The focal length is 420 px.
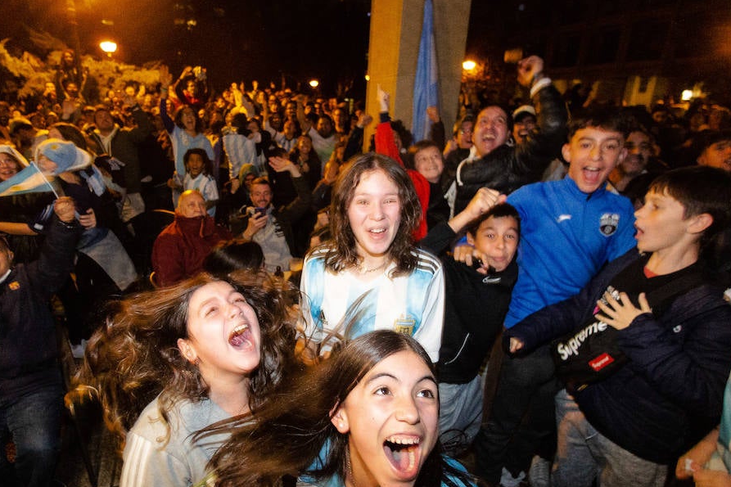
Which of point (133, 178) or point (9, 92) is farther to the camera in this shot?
point (9, 92)

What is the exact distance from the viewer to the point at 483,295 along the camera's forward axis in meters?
2.79

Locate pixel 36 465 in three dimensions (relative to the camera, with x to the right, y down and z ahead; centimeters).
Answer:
(-223, 150, 248)

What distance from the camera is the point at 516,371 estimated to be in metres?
3.02

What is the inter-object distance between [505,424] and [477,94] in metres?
15.7

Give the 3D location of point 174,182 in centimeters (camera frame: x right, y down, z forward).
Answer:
(-318, -100, 665)

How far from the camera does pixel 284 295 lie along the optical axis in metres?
2.24

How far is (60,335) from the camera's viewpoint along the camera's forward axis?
330 centimetres

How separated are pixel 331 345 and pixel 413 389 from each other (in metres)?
0.91

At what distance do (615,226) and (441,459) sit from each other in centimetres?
218

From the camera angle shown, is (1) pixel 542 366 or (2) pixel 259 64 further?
(2) pixel 259 64

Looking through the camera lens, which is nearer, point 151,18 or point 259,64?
point 151,18

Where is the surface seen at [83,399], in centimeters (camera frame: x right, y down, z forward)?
(-172, 95, 230)

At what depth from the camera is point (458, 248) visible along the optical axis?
114 inches

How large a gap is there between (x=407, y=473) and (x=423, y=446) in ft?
0.33

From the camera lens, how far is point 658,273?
240 cm

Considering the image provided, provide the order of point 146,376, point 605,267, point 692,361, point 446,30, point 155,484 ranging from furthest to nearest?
point 446,30 > point 605,267 > point 692,361 > point 146,376 > point 155,484

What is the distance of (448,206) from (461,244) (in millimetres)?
1588

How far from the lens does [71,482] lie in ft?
9.79

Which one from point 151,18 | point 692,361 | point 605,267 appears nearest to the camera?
point 692,361

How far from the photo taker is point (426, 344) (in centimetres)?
241

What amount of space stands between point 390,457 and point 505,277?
1684mm

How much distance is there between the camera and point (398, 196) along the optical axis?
2.40 m
